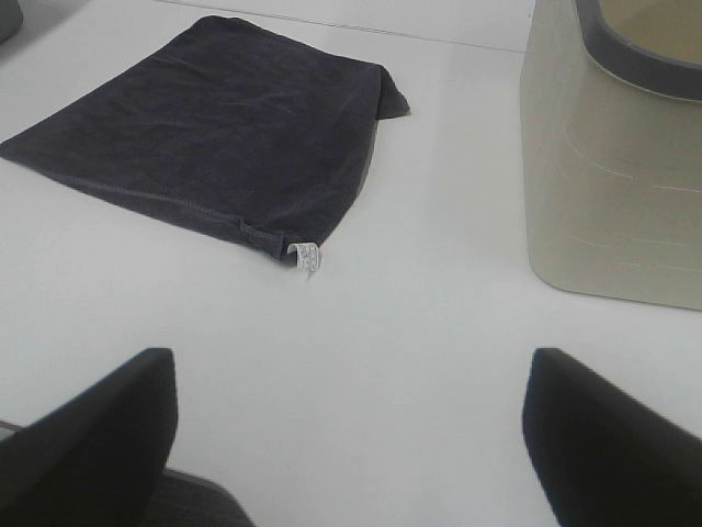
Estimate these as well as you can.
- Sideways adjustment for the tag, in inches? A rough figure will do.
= left by 1
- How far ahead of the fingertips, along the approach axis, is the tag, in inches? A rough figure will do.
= 12
